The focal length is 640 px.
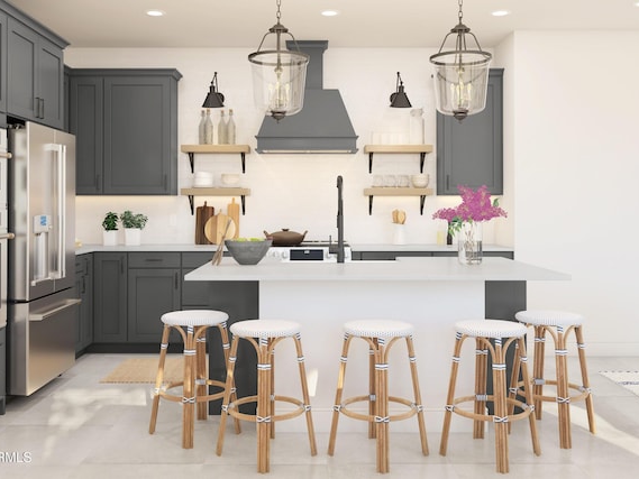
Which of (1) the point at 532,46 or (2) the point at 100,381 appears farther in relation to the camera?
(1) the point at 532,46

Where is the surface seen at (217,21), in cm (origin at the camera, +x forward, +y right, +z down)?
(525, -84, -179)

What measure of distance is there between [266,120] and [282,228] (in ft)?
3.47

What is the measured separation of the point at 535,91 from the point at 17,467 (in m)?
4.82

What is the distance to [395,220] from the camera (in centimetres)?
598

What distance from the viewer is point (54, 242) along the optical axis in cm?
425

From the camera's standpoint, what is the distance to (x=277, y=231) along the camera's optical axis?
18.7ft

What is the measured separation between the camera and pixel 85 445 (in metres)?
3.28

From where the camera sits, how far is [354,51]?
6.06 m

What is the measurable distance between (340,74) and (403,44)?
2.10 feet

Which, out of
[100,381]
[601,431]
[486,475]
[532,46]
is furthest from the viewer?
[532,46]

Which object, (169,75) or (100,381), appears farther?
(169,75)

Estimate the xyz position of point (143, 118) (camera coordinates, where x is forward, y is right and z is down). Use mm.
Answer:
(5737, -1583, -1089)

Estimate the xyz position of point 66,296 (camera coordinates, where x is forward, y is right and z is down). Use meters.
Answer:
(4.50, -1.78, 0.40)

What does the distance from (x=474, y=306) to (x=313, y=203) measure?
110 inches

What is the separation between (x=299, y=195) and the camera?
20.0 feet

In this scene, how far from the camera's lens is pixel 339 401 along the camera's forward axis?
124 inches

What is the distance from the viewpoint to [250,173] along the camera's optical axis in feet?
19.9

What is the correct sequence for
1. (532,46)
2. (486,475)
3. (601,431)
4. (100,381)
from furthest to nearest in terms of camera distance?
(532,46), (100,381), (601,431), (486,475)

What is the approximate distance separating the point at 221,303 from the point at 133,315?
217 cm

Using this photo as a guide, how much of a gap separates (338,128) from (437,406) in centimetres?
282

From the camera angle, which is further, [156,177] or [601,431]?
[156,177]

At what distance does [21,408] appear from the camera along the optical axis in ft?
12.8
